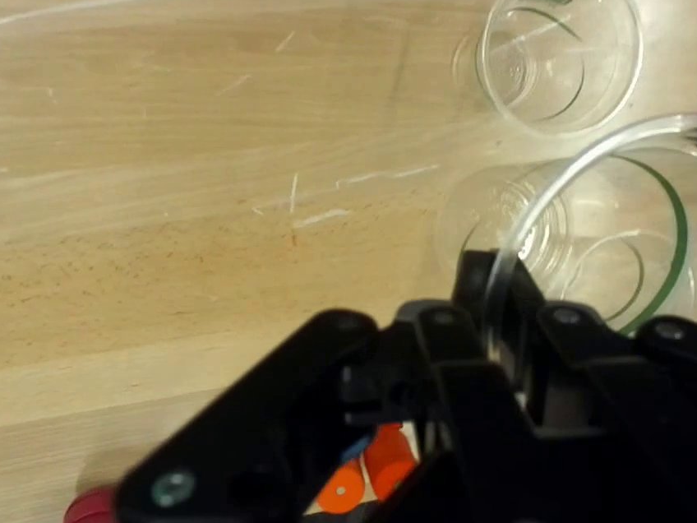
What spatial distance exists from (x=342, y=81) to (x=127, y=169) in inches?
6.47

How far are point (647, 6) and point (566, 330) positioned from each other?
16.73 inches

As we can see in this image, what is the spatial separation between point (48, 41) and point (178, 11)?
0.087 m

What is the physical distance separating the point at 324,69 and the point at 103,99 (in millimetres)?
153

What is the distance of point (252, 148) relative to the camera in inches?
17.45

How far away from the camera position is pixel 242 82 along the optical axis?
435 mm

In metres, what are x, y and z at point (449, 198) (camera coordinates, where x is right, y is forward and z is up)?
(0.077, 0.458, 0.048)

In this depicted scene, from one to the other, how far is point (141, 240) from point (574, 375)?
396 mm

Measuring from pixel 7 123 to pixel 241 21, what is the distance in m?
0.171

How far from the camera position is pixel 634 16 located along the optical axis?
0.443 metres

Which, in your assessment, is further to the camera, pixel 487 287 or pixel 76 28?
pixel 76 28

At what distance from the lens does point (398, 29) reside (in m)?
0.436

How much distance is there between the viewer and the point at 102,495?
47.4 centimetres

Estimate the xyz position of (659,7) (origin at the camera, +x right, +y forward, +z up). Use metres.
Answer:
(0.236, 0.444, 0.193)

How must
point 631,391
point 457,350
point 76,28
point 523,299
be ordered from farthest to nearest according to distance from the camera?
1. point 76,28
2. point 523,299
3. point 457,350
4. point 631,391

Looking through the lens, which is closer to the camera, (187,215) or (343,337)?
(343,337)

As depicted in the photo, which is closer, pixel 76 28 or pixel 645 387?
pixel 645 387

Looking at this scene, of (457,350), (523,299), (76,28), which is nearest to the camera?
(457,350)

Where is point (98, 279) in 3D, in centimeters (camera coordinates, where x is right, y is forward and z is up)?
(-18.1, 45.3, -1.3)

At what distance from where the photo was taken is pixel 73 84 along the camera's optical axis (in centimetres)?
42.5

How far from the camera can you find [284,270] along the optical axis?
0.460m

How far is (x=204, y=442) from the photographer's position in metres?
0.091

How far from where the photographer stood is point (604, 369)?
98mm
